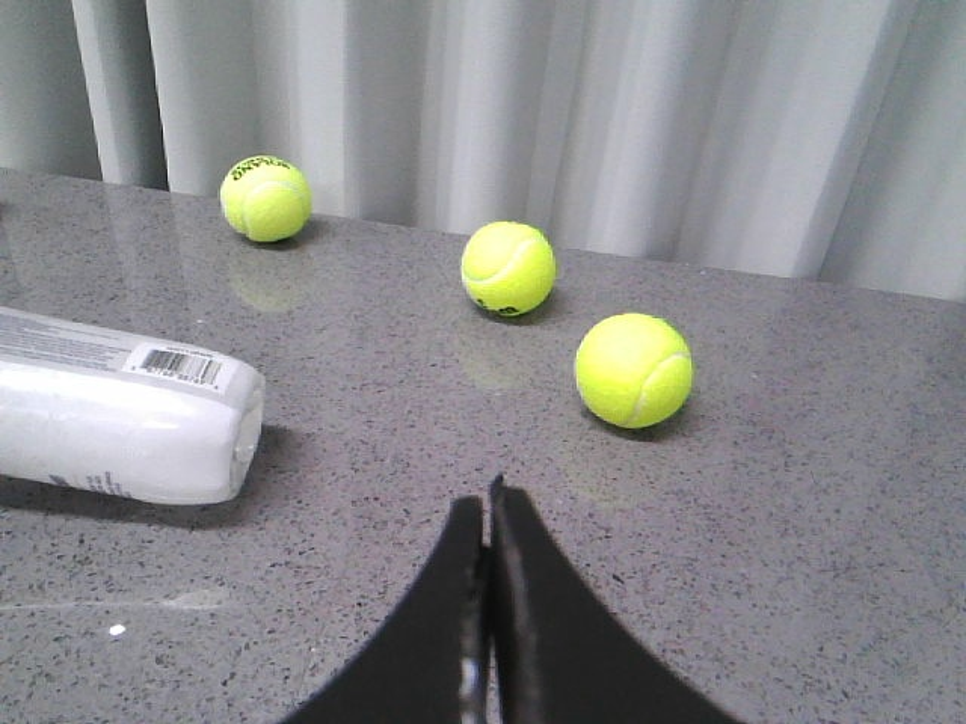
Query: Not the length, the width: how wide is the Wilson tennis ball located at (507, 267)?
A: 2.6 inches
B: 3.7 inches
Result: A
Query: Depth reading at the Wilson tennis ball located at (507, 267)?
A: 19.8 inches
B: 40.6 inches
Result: A
